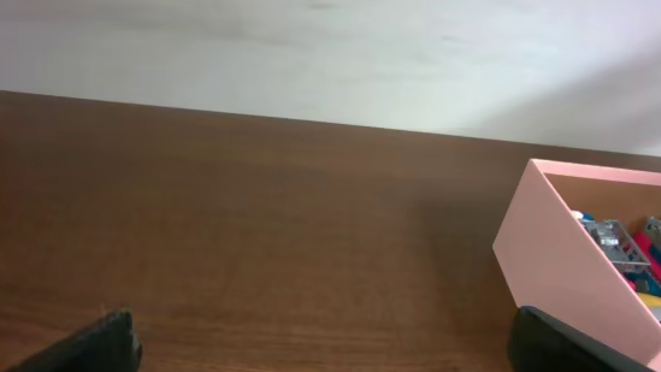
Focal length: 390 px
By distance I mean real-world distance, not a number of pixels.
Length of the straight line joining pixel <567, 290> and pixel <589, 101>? Estimated: 44.9cm.
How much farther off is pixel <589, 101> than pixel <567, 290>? 32.9cm farther.
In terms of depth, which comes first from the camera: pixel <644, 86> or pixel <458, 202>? I'd say pixel <458, 202>.
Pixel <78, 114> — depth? Around 56.5cm.
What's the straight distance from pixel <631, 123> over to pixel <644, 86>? 5.9cm or so.
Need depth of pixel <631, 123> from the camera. 61.0cm from the camera.
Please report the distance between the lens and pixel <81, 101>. Somewhere near 60.3cm.
